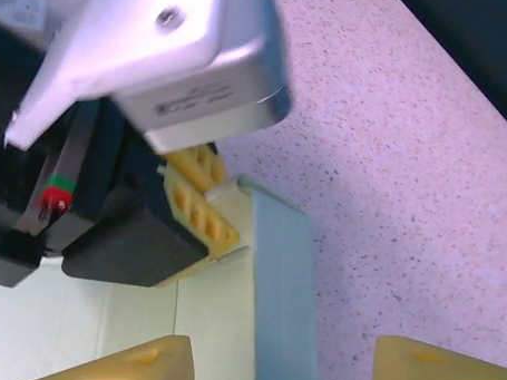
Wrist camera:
The along-axis distance from the fingertips to the box located at (281,280) works out to 2.4 inches.
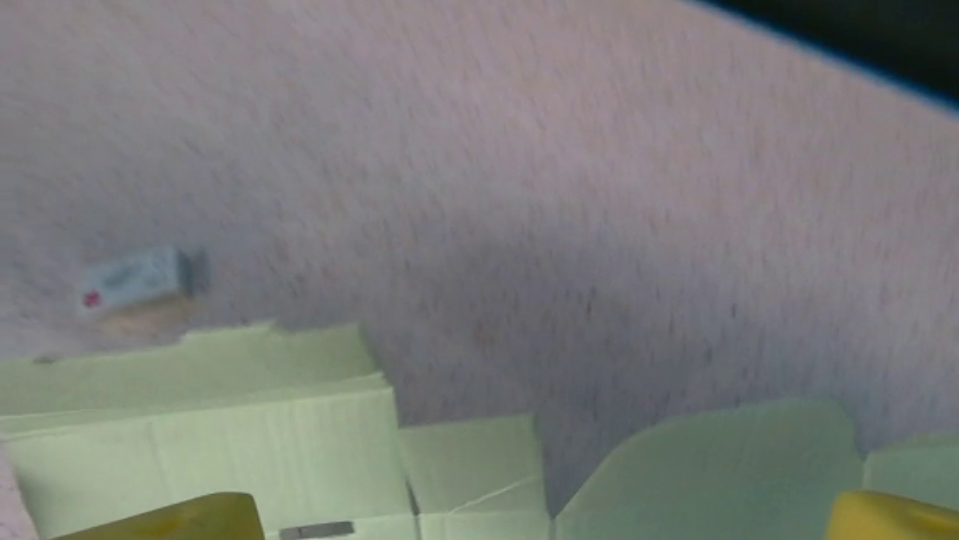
The along-axis distance from the fingertips to the small white scrap located at (141,277) works out to 10.3 inches.
